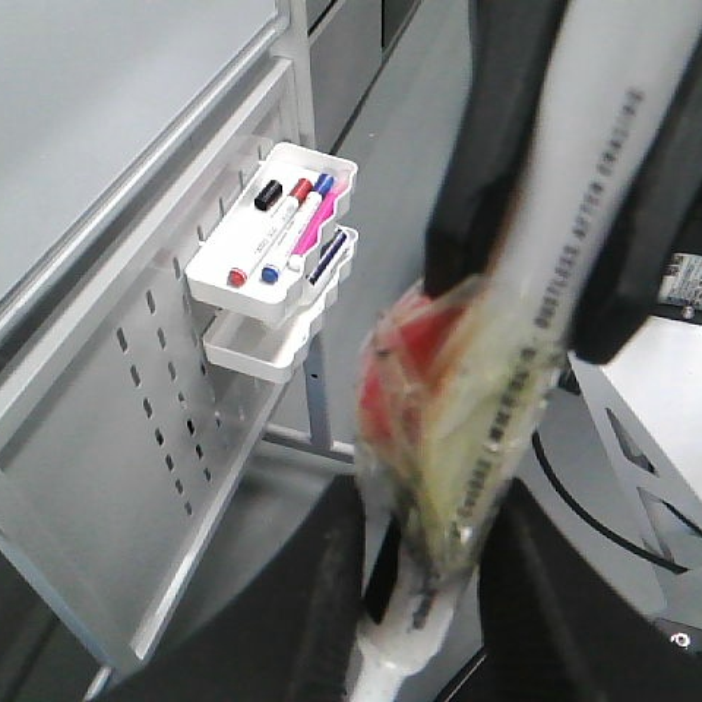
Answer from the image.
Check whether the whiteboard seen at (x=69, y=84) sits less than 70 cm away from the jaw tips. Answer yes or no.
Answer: yes
